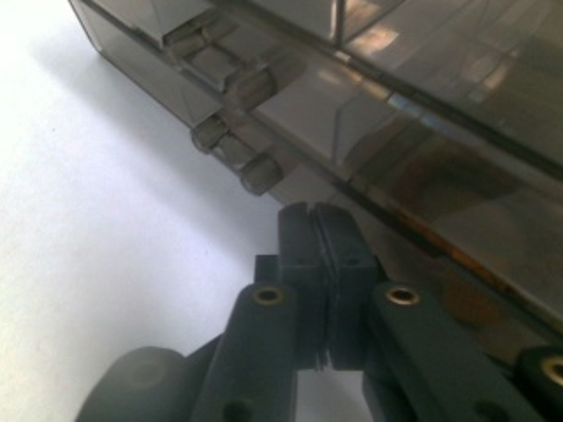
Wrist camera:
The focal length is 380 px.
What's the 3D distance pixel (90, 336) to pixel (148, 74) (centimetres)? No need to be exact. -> ~10 centimetres
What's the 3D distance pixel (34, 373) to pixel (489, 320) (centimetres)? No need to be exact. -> ~12 centimetres
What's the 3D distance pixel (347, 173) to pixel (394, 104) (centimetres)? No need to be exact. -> ~2 centimetres
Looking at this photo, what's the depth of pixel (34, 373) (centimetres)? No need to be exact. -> ~11 centimetres
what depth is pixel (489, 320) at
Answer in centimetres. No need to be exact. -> ~7 centimetres
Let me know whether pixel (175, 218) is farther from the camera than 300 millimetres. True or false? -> False
